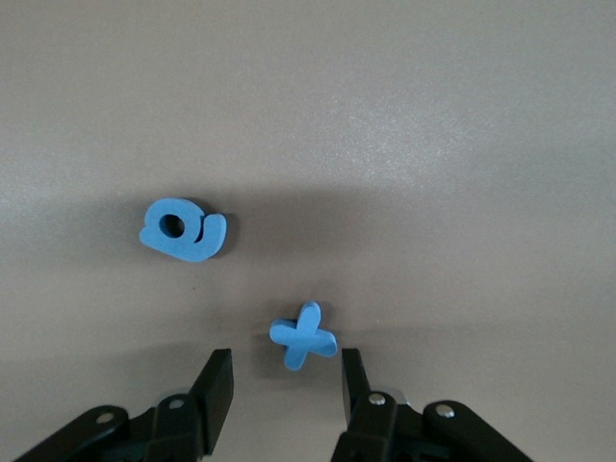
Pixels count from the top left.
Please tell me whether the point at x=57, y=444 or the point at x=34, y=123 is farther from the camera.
the point at x=34, y=123

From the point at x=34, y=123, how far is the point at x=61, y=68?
1.0 inches

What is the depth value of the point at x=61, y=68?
6.1 inches

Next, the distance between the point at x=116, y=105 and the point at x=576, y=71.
7.5 inches

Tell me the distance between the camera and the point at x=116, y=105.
6.1 inches

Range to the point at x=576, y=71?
5.9 inches

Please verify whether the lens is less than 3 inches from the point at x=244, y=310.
no

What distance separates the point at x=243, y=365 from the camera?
6.7 inches

